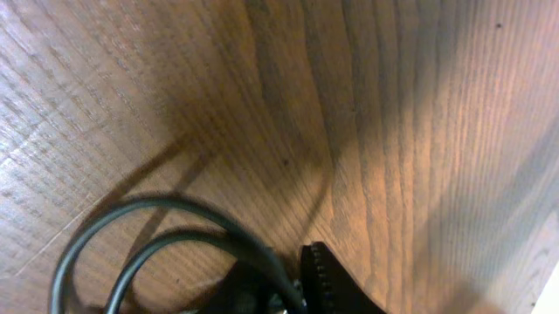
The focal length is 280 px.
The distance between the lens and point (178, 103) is 8.7 cm.
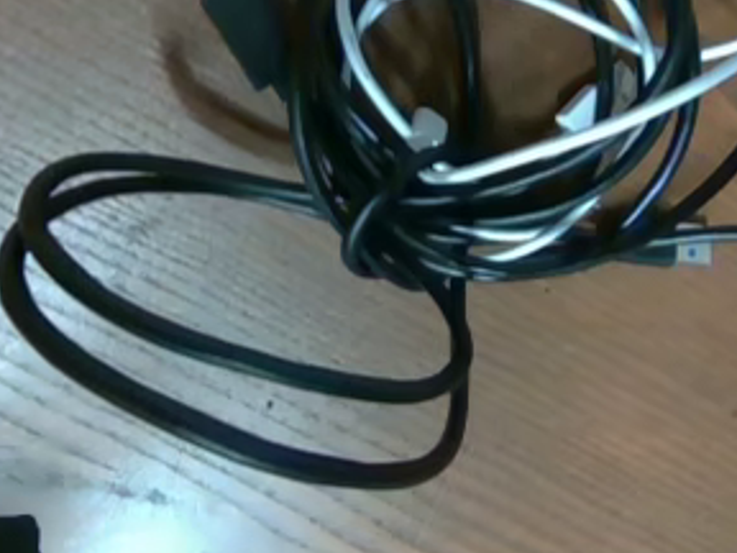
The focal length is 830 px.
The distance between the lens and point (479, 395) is 26.2 cm.
